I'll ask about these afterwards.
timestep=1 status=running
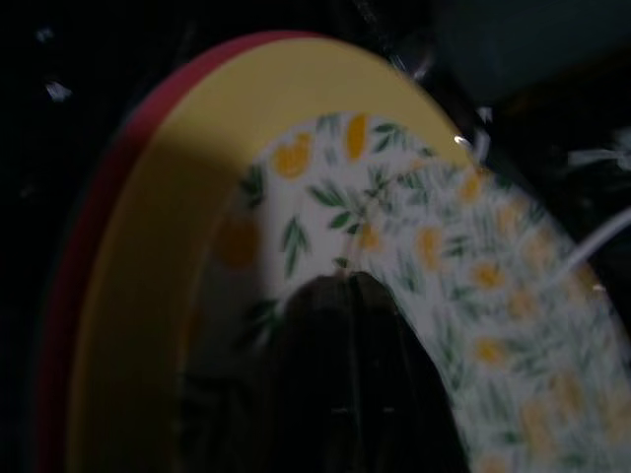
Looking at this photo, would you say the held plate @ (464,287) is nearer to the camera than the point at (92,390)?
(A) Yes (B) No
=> (B) No
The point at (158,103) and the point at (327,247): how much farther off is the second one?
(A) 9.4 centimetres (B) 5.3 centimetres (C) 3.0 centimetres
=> (C) 3.0 centimetres
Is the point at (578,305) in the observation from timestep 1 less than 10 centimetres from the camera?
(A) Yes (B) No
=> (B) No
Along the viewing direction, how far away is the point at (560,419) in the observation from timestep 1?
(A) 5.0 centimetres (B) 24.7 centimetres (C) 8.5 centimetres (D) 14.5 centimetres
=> (D) 14.5 centimetres
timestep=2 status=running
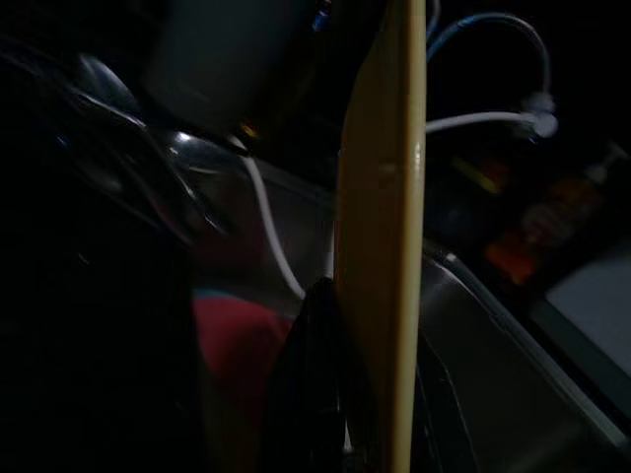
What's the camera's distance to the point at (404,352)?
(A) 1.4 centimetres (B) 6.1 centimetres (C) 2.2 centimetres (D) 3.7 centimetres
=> (B) 6.1 centimetres
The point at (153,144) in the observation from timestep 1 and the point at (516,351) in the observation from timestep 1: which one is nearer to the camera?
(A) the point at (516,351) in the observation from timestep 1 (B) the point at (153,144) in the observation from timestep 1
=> (B) the point at (153,144) in the observation from timestep 1
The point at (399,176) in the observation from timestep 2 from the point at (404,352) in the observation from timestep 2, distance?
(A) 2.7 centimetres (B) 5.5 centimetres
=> (A) 2.7 centimetres
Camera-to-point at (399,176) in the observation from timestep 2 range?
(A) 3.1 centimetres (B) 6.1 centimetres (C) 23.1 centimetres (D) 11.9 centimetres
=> (B) 6.1 centimetres
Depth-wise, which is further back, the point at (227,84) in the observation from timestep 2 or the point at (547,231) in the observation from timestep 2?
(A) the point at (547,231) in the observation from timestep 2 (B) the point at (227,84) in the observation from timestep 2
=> (A) the point at (547,231) in the observation from timestep 2
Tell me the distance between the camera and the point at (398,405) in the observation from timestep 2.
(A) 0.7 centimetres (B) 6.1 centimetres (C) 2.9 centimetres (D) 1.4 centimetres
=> (B) 6.1 centimetres
